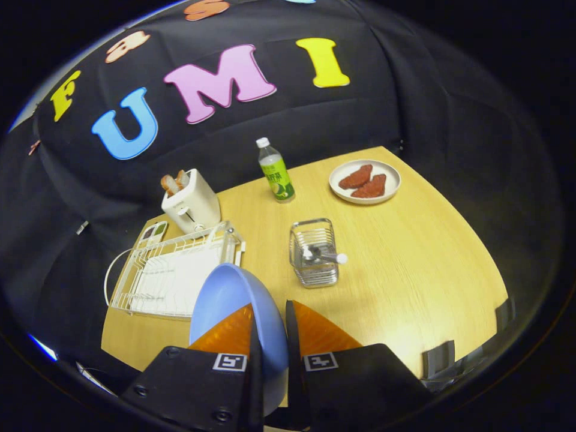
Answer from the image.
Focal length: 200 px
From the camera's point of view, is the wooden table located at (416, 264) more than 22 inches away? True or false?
false
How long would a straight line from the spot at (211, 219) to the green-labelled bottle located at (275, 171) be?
approx. 9.6 inches
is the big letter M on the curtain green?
No, it's pink-purple.
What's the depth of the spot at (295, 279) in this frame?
approx. 14.2 inches
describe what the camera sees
A gripper holds a blue dish over a light wooden table with kitchen items on it, in front of a black curtain with colourful letters.
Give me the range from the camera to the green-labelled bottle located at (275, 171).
approx. 19.0 inches
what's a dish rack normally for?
It holds washed dishes while they drain and dry.
